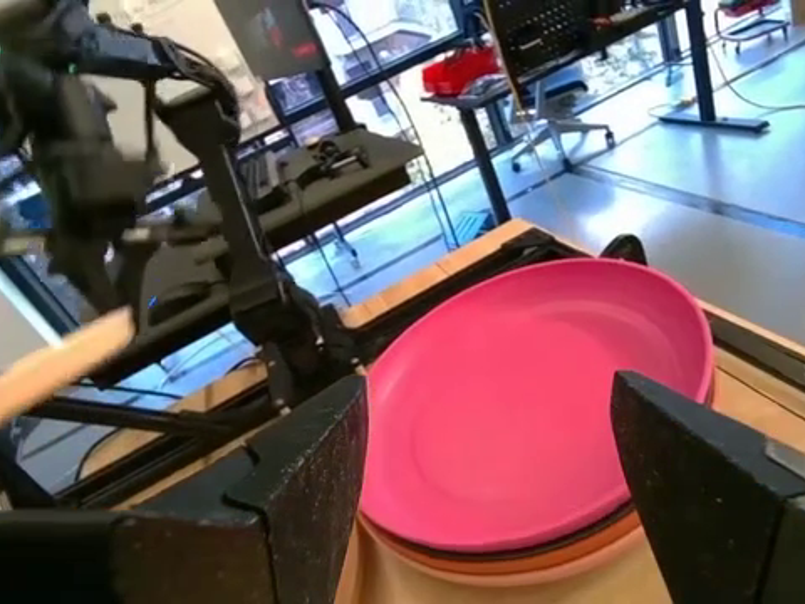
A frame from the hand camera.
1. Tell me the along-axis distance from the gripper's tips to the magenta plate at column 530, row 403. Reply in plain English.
Counting only the direction the gripper points, the magenta plate is ahead of the jaw tips by 16.1 cm.
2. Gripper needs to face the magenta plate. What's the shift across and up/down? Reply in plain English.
Aiming the tool tip at the magenta plate without moving forward requires 3.8 cm to the right and 9.9 cm down.
